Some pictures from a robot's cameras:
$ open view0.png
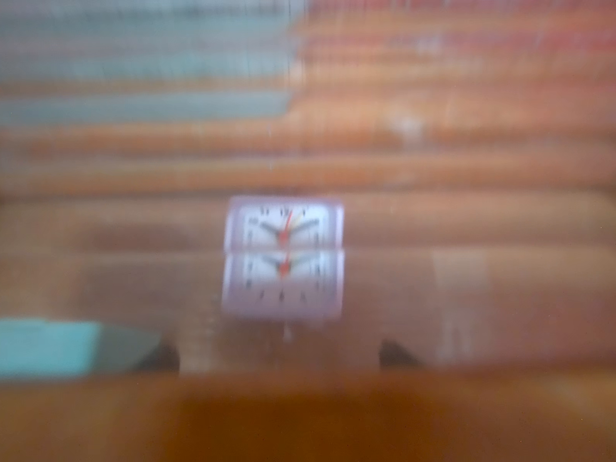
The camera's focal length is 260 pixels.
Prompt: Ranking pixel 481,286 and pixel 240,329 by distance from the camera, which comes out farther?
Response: pixel 481,286

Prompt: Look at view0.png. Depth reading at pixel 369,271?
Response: approx. 18.8 cm

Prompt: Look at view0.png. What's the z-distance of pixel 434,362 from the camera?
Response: approx. 17.0 cm

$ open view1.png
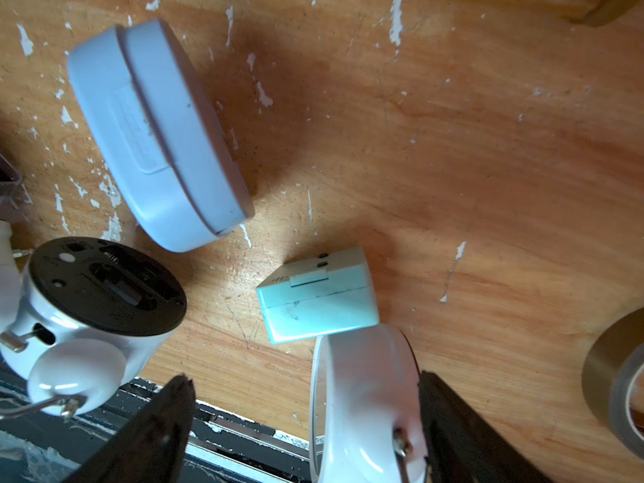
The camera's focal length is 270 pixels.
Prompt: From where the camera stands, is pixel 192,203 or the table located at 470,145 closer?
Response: pixel 192,203

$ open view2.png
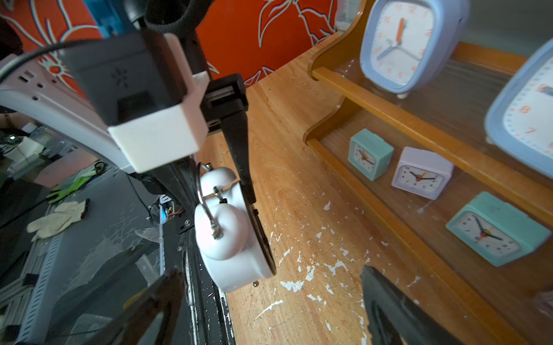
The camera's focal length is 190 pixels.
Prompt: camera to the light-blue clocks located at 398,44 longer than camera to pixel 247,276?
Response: yes

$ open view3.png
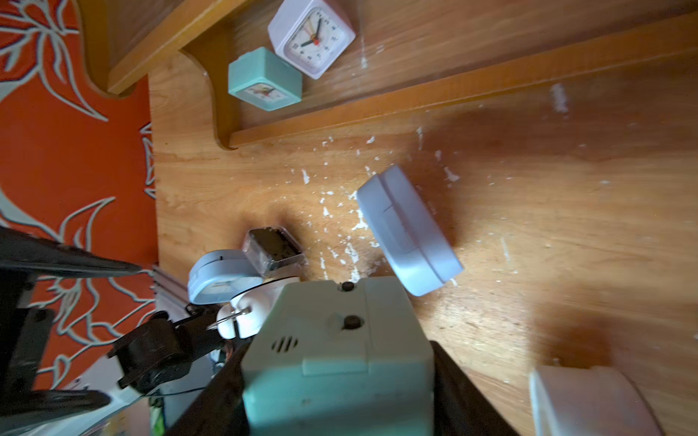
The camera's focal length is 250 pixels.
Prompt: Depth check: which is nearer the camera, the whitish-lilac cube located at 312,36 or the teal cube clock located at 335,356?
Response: the teal cube clock

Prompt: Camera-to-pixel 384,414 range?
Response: approx. 7.1 cm

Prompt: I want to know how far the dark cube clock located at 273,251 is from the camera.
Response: approx. 31.1 cm

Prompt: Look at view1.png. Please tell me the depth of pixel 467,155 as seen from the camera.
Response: approx. 17.9 cm

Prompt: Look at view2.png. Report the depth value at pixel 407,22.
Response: approx. 20.2 cm

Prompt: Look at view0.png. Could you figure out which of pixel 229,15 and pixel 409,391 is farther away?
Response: pixel 229,15

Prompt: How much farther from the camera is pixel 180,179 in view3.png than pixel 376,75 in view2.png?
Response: 26.2 cm

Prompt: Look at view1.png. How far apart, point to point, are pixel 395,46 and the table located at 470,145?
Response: approx. 7.4 cm

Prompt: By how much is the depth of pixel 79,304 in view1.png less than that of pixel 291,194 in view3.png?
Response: 22.0 cm

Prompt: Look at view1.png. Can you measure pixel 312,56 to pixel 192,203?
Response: approx. 12.5 cm

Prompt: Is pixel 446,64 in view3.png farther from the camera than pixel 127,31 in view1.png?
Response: yes

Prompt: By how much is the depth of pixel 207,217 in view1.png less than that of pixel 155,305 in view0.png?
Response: 5.2 cm

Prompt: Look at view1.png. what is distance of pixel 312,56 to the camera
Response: approx. 17.0 cm

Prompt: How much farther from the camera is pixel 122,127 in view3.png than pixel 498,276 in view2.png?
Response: 32.3 cm

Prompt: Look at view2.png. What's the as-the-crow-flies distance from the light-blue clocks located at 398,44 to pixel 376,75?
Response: approx. 3.9 cm

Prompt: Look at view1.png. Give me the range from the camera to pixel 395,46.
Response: approx. 16.7 cm

